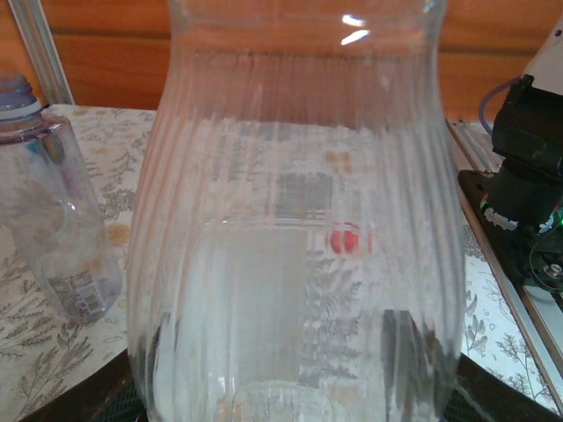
[request] Please determine whether the point at [466, 139] is closer to the camera than the point at [119, 262].
(a) Yes
(b) No
[reply] (b)
[request] How far is the point at [121, 252] from me, looking through this camera?
(a) 33.7 cm
(b) 61.0 cm
(c) 18.6 cm
[reply] (a)
[request] Which one is farther, camera-wise: the point at [80, 349] or the point at [493, 32]?
(a) the point at [493, 32]
(b) the point at [80, 349]
[reply] (a)
[request] Is it the case that the point at [459, 76] lies farther from the camera than the point at [10, 306]?
(a) No
(b) Yes
[reply] (b)
[request] How far does the point at [80, 349] sit from the point at [119, 262]?
(a) 19.6 cm
(b) 9.1 cm
[reply] (b)
